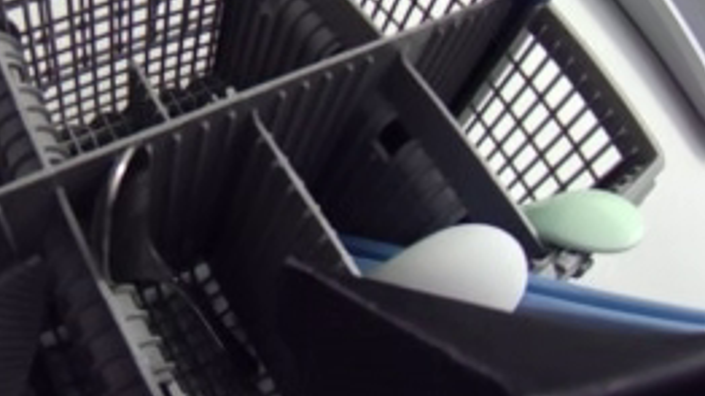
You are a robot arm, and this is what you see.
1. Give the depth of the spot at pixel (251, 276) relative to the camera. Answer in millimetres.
190 millimetres
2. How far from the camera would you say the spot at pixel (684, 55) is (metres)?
0.376 metres
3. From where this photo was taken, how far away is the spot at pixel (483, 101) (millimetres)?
234 millimetres
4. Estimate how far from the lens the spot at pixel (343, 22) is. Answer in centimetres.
18.2 centimetres
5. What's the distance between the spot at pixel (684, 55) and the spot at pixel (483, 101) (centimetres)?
24.2 centimetres
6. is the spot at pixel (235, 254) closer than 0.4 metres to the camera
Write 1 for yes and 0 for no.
1
